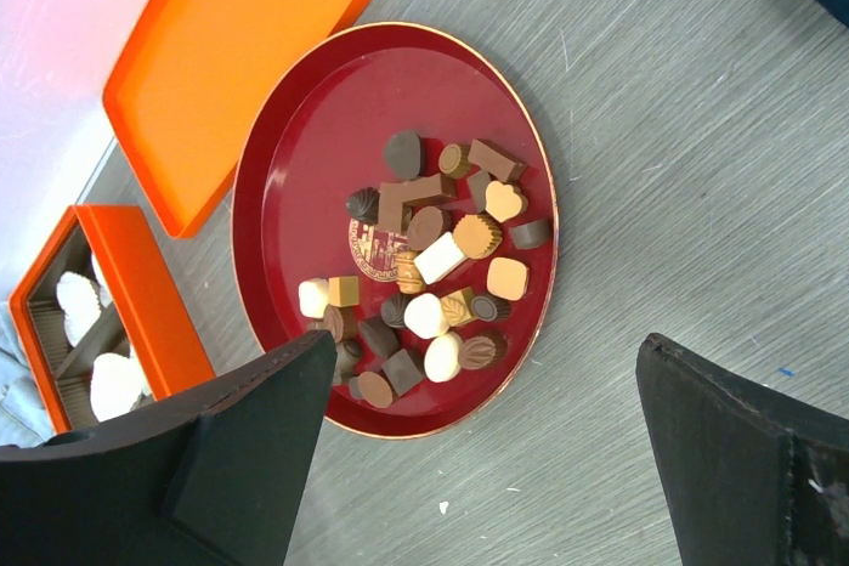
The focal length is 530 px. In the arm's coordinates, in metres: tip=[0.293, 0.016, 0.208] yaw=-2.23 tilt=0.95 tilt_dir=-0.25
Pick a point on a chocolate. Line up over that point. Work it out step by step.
Chocolate: at (378, 334)
Going straight down, the gripper lands at: (643, 301)
Error right in the picture ≈ -0.189 m
Error up in the picture ≈ -0.030 m
Picture right, in the arm's axes = (cos(yaw), sin(yaw)) = (cos(-2.23), sin(-2.23)) = (-0.612, -0.790)
Picture up, in the arm's axes = (-sin(yaw), cos(yaw)) = (0.790, -0.612)
Move = error right · picture right + error up · picture up = -0.189 · (-0.612, -0.790) + (-0.030) · (0.790, -0.612) = (0.092, 0.168) m
New position = tip + move = (0.293, 0.016) + (0.092, 0.168) = (0.385, 0.184) m
Distance to move = √(0.092² + 0.168²) = 0.192 m
Lined up before moving (within 0.02 m)? 0.192 ≥ 0.02, so no
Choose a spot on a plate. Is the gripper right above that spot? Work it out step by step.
Plate: at (392, 79)
Going straight down, the gripper lands at: (643, 301)
Error right in the picture ≈ -0.183 m
Error up in the picture ≈ 0.161 m
Picture right, in the arm's axes = (cos(yaw), sin(yaw)) = (cos(-2.23), sin(-2.23)) = (-0.612, -0.790)
Picture up, in the arm's axes = (-sin(yaw), cos(yaw)) = (0.790, -0.612)
Move = error right · picture right + error up · picture up = -0.183 · (-0.612, -0.790) + 0.161 · (0.790, -0.612) = (0.239, 0.046) m
New position = tip + move = (0.293, 0.016) + (0.239, 0.046) = (0.532, 0.062) m
Distance to move = √(0.239² + 0.046²) = 0.243 m
Lined up (within 0.02 m)? 0.243 ≥ 0.02, so no
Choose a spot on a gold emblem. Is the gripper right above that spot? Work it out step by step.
Gold emblem: at (374, 244)
Going straight down, the gripper lands at: (643, 301)
Error right in the picture ≈ -0.205 m
Error up in the picture ≈ 0.037 m
Picture right, in the arm's axes = (cos(yaw), sin(yaw)) = (cos(-2.23), sin(-2.23)) = (-0.612, -0.790)
Picture up, in the arm's axes = (-sin(yaw), cos(yaw)) = (0.790, -0.612)
Move = error right · picture right + error up · picture up = -0.205 · (-0.612, -0.790) + 0.037 · (0.790, -0.612) = (0.155, 0.139) m
New position = tip + move = (0.293, 0.016) + (0.155, 0.139) = (0.448, 0.155) m
Distance to move = √(0.155² + 0.139²) = 0.208 m
Lined up (within 0.02 m)? 0.208 ≥ 0.02, so no
